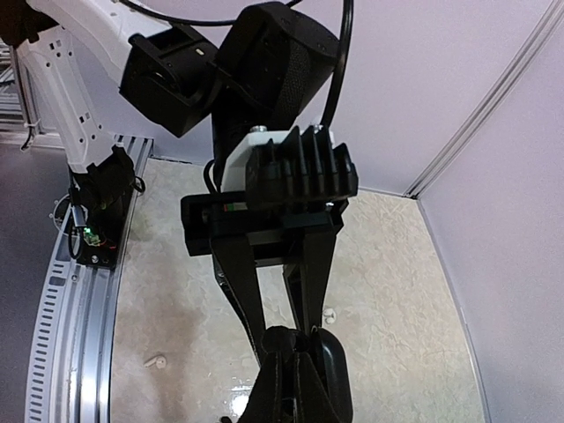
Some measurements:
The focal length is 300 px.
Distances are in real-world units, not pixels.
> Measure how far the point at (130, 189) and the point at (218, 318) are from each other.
29.1 cm
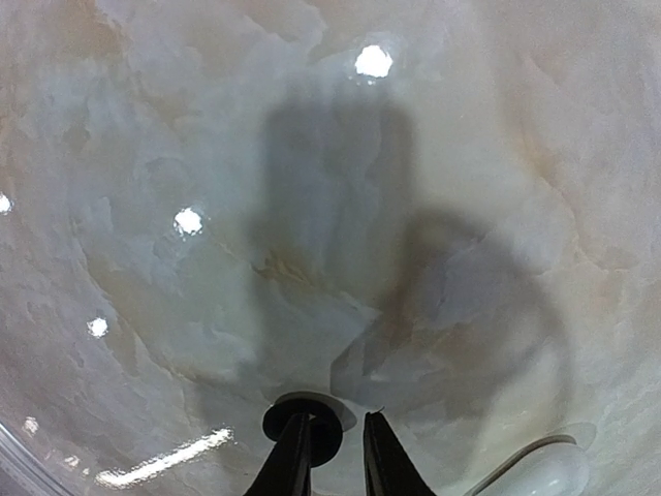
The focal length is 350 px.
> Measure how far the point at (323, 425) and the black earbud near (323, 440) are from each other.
0.6 cm
